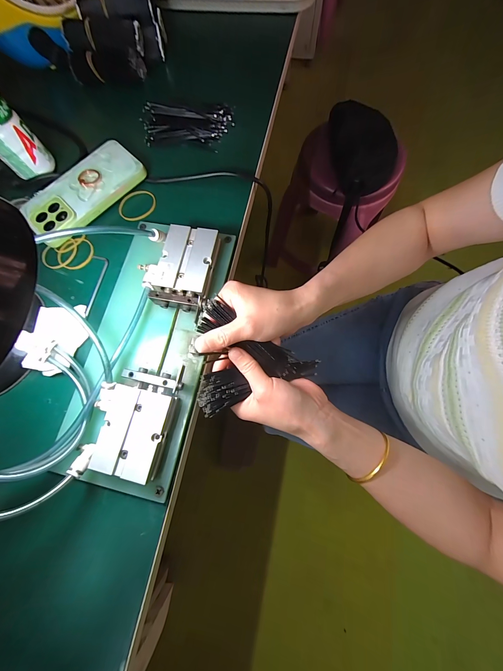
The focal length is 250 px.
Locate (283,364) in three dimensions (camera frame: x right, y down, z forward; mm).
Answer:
(32, 29, 254)

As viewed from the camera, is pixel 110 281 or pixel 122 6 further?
pixel 122 6

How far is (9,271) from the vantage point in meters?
0.130

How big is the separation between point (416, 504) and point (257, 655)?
1435 mm

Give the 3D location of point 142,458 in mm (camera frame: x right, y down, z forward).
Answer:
(-94, 106, 219)

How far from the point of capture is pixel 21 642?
23.1cm

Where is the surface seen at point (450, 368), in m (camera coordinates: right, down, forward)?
(0.197, 0.033, 0.251)

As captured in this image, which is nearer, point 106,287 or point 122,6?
point 106,287

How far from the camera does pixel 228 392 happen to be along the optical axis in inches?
9.60

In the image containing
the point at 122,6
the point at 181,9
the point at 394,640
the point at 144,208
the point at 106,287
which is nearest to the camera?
the point at 106,287

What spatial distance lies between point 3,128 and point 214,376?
365 millimetres

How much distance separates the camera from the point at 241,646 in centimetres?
105.0

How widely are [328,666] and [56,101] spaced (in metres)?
1.895

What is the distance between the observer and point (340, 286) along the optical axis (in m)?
0.264

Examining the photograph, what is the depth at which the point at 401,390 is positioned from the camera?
1.211 feet

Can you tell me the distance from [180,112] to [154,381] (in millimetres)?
357

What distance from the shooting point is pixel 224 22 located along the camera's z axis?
0.434 metres

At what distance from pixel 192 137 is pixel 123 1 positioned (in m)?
0.224

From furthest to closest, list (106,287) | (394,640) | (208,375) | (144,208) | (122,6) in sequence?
(394,640), (122,6), (144,208), (106,287), (208,375)

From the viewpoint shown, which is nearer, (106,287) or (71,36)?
(106,287)

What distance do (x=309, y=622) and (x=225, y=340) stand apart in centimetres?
159.3

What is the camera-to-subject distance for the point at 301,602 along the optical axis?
47.99 inches

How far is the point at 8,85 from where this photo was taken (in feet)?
1.276
